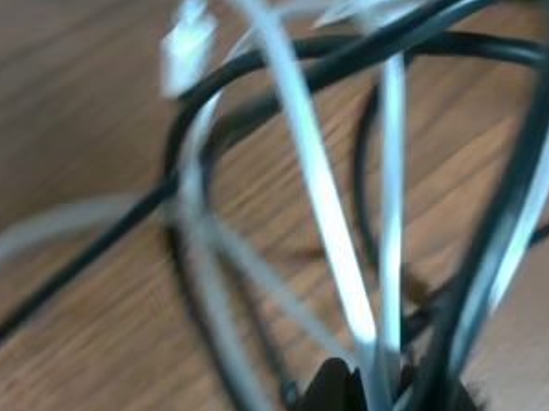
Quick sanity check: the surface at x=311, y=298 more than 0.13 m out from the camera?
Yes.
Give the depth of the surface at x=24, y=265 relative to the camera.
29.7 cm from the camera.
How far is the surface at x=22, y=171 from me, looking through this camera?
It's about 30.8 cm away.
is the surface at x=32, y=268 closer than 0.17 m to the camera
No.
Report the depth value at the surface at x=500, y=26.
I'd say 31.6 cm.
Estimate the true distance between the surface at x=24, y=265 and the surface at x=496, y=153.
Just about 23.4 cm.
